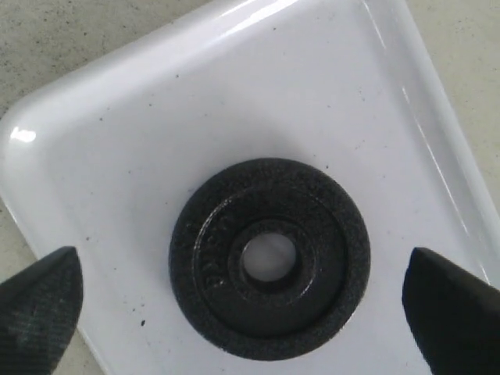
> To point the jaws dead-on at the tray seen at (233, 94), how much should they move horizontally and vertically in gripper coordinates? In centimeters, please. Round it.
left 1 centimeter; up 4 centimeters
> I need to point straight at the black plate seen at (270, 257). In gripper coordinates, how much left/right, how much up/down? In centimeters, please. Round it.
right 1 centimeter and down 3 centimeters
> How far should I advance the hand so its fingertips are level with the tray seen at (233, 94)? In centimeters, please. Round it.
8 centimeters
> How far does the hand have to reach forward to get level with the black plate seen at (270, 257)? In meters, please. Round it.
0.06 meters
